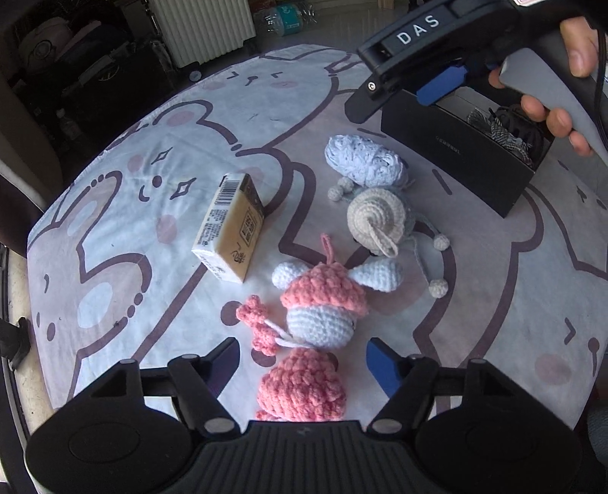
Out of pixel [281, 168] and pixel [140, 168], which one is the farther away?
pixel [140, 168]

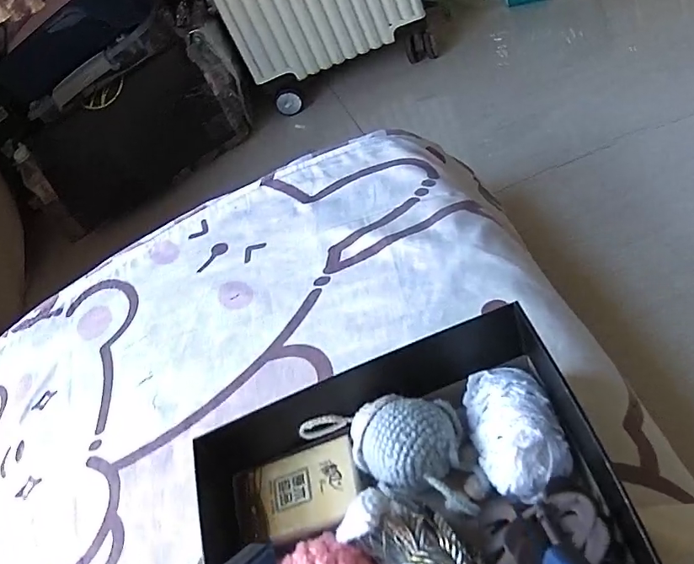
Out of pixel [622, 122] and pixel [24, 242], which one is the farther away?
pixel [24, 242]

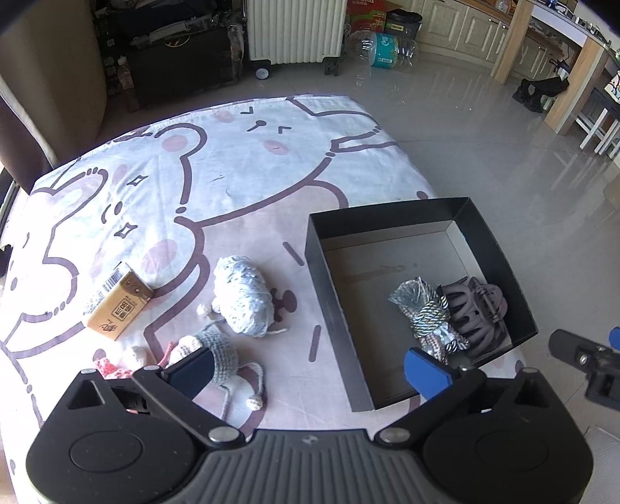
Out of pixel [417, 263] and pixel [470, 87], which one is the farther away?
pixel [470, 87]

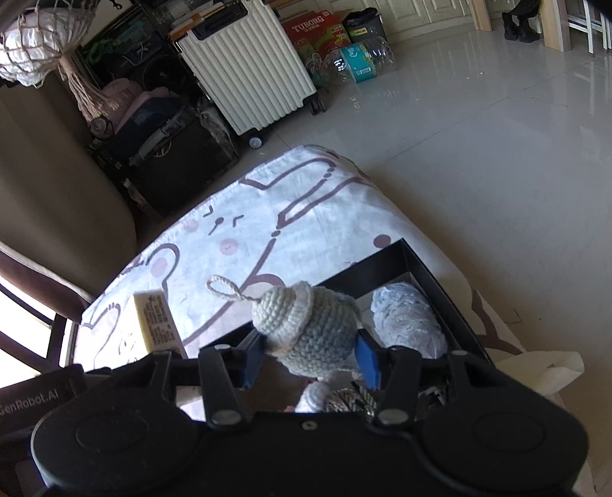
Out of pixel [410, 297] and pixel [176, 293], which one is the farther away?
pixel [176, 293]

